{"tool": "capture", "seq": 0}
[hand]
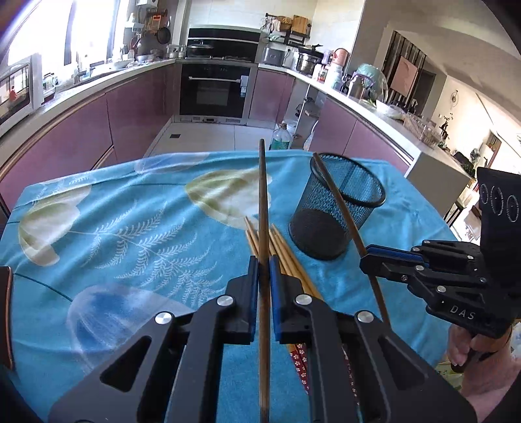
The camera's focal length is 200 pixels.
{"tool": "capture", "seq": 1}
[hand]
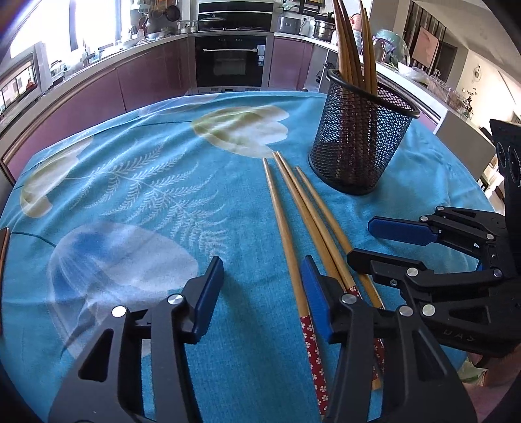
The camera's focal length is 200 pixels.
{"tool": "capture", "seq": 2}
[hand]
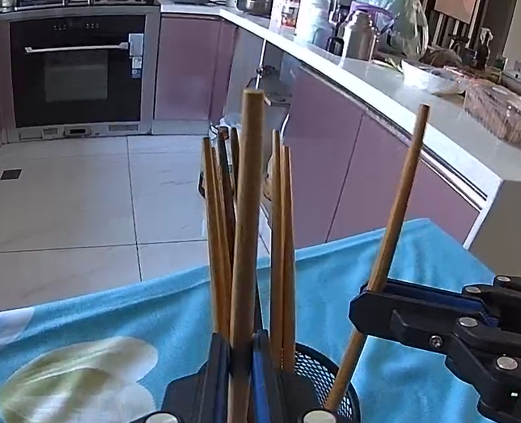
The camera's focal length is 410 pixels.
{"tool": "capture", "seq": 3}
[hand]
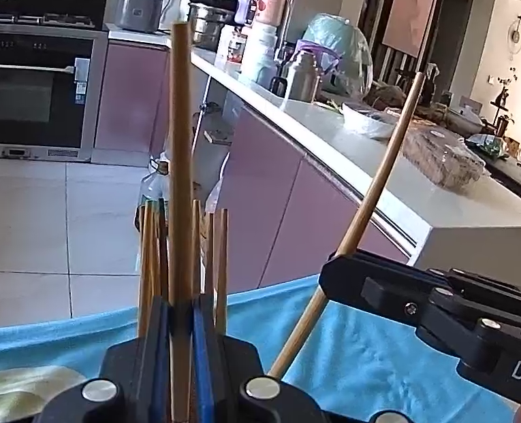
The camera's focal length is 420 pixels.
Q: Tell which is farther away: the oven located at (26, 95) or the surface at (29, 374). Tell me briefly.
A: The oven located at (26, 95) is deeper.
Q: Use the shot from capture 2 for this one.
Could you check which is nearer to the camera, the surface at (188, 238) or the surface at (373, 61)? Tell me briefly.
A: the surface at (373, 61)
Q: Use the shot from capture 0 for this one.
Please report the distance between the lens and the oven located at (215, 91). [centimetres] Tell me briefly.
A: Around 191.6 cm.
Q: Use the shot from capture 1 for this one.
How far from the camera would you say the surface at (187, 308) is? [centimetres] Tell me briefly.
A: Roughly 7.3 cm.
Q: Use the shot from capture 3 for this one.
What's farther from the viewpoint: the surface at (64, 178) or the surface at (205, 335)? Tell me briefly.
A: It's the surface at (64, 178).
